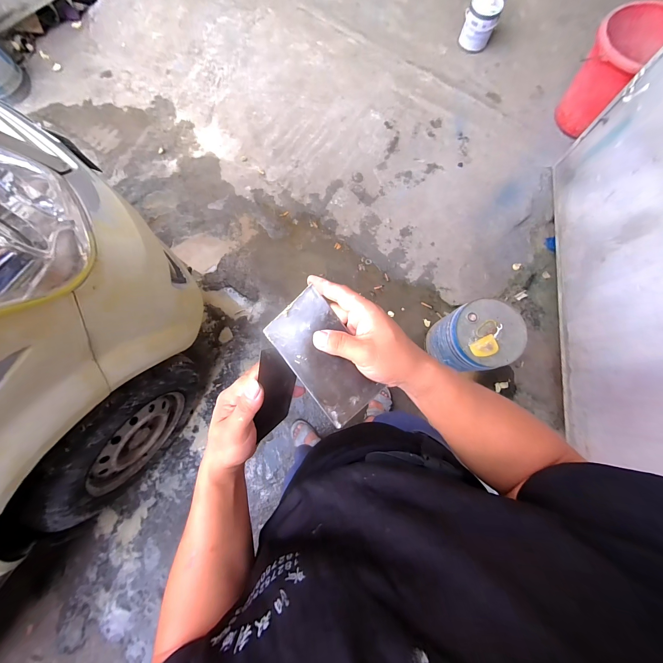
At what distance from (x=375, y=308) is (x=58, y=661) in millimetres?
1999

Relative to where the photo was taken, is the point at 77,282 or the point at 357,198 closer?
the point at 77,282

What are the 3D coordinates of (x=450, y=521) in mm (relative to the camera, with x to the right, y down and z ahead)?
(97, 154, 232)

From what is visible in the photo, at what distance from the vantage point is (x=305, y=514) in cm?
31.0

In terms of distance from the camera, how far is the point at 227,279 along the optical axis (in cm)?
148.1

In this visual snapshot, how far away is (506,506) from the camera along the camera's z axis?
0.231m

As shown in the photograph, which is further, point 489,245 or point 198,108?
point 198,108

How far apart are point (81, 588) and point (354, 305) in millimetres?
1794

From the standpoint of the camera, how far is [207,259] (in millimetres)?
1508

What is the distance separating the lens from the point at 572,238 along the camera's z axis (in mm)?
1211

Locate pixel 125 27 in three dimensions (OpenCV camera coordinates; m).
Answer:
(-1.322, -1.954, 1.827)

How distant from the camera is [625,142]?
1.013 meters

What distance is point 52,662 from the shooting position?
115.4 cm

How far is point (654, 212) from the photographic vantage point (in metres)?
0.882

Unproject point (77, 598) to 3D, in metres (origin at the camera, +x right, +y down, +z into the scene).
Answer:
(-1.064, 1.122, 1.193)

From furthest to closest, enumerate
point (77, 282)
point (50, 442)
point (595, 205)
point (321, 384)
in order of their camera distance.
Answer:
point (595, 205), point (50, 442), point (77, 282), point (321, 384)

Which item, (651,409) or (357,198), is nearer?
(651,409)

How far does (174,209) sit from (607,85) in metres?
2.093

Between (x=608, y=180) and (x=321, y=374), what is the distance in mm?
1433

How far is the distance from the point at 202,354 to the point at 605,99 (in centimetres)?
211.7

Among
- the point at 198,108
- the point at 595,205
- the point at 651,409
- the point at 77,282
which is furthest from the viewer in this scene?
the point at 198,108

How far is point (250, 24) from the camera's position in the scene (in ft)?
5.501

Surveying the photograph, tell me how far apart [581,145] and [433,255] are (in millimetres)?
721
